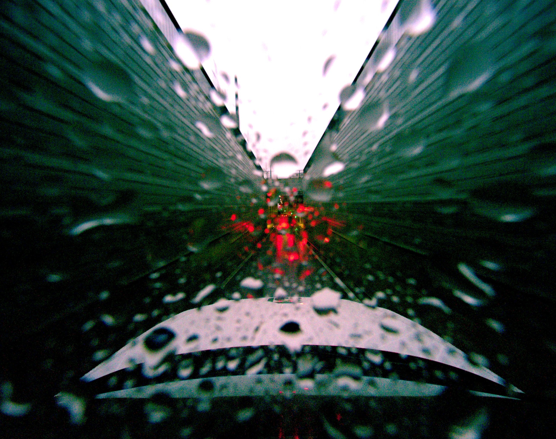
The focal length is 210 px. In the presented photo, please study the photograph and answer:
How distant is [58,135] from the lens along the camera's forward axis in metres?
2.09

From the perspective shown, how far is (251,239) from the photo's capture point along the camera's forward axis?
13.9 m

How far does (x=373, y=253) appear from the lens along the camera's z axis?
241 inches

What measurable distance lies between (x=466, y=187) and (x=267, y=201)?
90.0ft

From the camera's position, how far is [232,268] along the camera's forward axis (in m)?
6.75

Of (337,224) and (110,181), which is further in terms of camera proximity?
(337,224)

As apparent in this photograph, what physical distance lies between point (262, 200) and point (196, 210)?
57.3 feet

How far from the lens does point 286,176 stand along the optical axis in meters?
27.4

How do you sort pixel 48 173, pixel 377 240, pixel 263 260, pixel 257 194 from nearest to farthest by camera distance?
pixel 48 173
pixel 377 240
pixel 263 260
pixel 257 194

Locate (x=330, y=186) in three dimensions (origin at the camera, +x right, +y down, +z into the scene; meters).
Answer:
(2.65, -1.71, 11.40)

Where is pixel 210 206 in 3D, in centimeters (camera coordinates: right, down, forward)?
(-220, -36, 644)

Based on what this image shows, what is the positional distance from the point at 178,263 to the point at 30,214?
110 inches

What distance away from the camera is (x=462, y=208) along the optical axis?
3.03 metres

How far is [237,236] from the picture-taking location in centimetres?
999

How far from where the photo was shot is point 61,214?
2116mm

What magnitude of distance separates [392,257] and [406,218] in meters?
1.15

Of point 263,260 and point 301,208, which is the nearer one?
point 263,260

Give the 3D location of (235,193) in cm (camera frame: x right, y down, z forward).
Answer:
(-219, -116, 985)

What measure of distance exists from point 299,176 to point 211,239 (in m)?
22.5

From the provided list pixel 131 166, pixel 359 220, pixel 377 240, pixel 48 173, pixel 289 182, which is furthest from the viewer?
pixel 289 182

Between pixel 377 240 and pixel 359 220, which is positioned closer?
pixel 377 240

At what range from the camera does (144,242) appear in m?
3.41

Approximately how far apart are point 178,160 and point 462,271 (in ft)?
18.2
